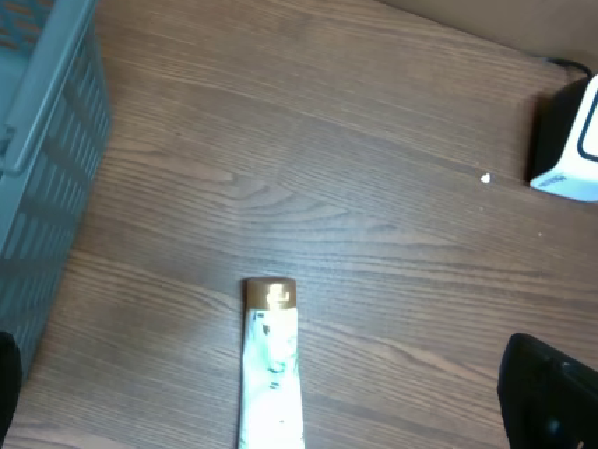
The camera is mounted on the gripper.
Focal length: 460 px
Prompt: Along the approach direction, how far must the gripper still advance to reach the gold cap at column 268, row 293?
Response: 276 mm

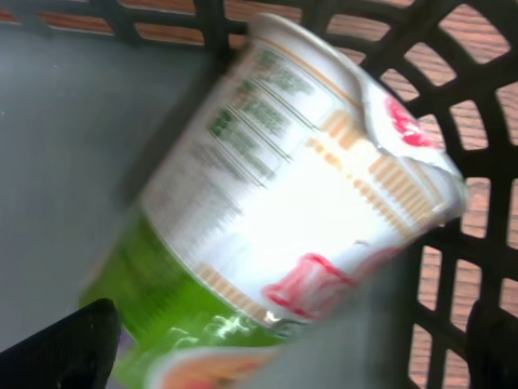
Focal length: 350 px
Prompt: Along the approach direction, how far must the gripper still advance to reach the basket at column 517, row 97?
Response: 138 mm

